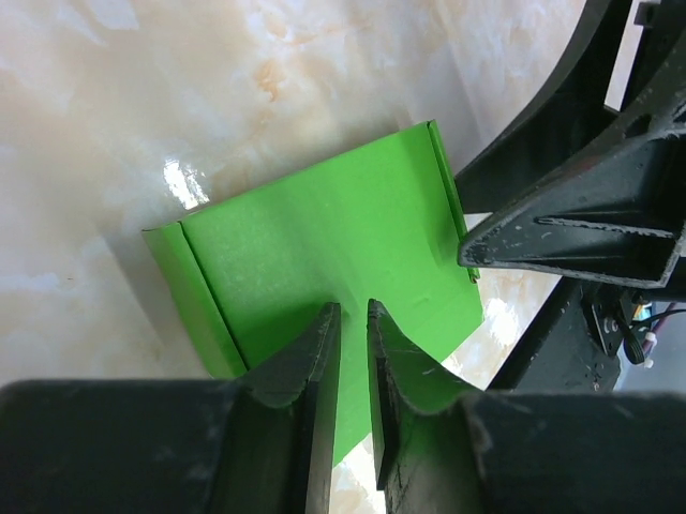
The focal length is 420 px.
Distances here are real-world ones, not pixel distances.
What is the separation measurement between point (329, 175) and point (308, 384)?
9.1 cm

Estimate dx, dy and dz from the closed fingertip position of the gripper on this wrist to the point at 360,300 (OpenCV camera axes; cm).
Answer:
(0.4, -0.3, 1.1)

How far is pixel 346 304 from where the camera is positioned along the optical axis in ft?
0.513

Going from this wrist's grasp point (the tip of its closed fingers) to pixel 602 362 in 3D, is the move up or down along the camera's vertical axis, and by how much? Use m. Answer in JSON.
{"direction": "down", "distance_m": 0.070}

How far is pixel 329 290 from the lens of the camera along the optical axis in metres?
0.152

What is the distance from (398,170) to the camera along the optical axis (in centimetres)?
17.3

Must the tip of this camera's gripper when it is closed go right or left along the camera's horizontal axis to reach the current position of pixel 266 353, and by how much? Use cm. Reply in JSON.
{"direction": "left", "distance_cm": 2.7}

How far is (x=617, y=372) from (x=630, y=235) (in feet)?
0.880

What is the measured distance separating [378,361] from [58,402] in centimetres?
6.8

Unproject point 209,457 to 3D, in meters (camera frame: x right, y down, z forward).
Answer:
(-0.011, 0.016, 0.032)

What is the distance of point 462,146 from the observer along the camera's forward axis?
0.793 ft

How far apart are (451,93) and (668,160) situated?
11.8 centimetres

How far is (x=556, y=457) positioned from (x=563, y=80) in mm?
201

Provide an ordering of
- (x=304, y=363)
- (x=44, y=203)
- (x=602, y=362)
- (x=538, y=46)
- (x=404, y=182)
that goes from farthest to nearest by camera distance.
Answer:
(x=602, y=362) → (x=538, y=46) → (x=404, y=182) → (x=44, y=203) → (x=304, y=363)

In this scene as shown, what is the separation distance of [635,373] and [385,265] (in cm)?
38.2

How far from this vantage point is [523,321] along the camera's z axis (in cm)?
28.5

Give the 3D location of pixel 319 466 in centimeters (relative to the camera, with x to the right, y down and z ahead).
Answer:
(-0.6, 4.3, 8.5)

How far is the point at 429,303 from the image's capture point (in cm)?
18.5

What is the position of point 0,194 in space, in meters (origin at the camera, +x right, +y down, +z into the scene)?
(-0.094, -0.017, 0.112)

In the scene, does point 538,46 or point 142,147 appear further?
point 538,46

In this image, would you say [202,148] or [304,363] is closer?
[304,363]

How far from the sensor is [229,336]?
0.419 ft

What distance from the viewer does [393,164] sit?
17.2 centimetres

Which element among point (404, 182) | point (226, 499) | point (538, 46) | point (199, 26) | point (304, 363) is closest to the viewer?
point (226, 499)

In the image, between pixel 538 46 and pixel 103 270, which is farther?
pixel 538 46

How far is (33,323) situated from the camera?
0.117 m

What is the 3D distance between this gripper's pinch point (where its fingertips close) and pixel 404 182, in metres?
0.061
